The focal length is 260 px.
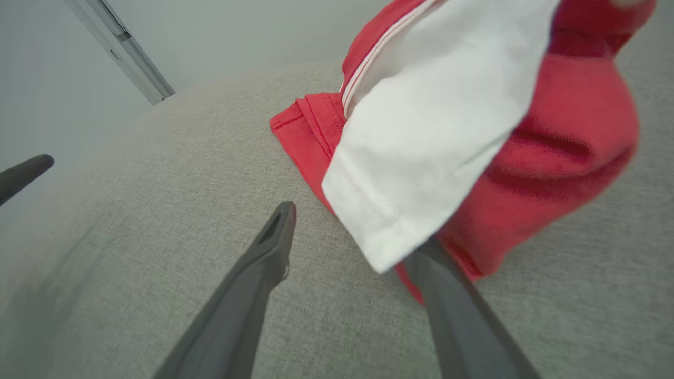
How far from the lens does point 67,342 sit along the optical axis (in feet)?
0.549

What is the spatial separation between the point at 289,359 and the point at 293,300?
0.081 feet

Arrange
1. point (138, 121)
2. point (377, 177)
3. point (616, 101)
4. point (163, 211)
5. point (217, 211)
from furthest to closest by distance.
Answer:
point (138, 121) → point (163, 211) → point (217, 211) → point (377, 177) → point (616, 101)

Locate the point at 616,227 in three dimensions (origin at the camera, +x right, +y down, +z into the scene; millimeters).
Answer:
(114, 16, 102)

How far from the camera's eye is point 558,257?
0.102 metres

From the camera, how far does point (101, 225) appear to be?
0.242 metres

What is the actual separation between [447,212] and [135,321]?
19.0cm

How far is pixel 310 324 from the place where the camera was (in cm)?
11.7

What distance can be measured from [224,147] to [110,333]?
16.6 centimetres

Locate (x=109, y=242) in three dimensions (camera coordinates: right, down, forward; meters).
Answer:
(-0.196, 0.047, 0.218)

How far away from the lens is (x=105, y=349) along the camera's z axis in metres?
0.151

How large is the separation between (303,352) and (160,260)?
13.1cm

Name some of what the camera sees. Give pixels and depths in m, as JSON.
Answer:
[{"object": "white hem", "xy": [389, 248], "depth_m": 0.083}, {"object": "garment", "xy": [473, 131], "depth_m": 0.076}]

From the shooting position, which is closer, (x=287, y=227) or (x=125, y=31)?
(x=287, y=227)

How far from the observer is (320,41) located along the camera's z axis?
643mm

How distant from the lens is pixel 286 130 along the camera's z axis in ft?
0.741

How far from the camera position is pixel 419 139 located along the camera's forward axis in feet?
0.283

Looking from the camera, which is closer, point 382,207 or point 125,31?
point 382,207
